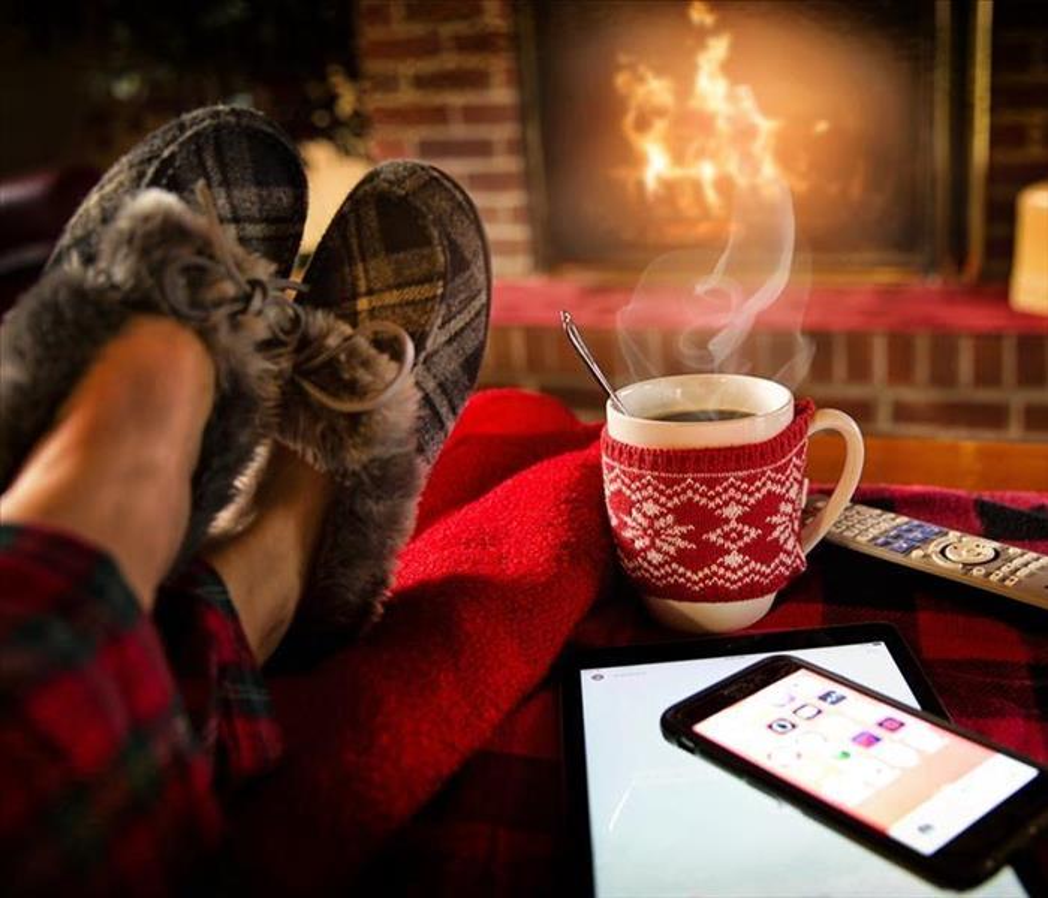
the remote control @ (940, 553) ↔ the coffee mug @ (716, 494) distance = 0.141 metres
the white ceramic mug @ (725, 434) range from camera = 0.805 metres
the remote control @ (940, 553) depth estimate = 0.882 metres
